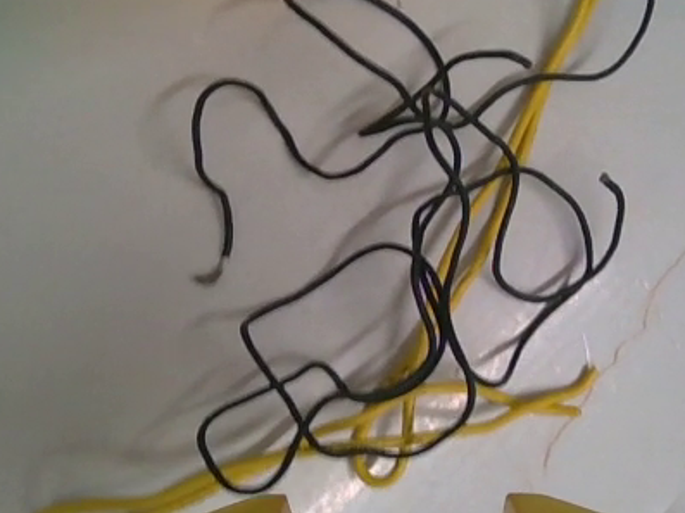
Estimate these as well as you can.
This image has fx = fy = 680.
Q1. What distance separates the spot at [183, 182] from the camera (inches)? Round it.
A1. 6 inches

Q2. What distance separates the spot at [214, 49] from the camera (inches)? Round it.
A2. 6 inches

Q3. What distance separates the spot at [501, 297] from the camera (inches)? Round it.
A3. 7 inches

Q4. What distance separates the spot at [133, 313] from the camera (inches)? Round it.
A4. 6 inches

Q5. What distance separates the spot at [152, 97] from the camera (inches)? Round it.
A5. 6 inches

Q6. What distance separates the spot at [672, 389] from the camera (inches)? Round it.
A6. 7 inches

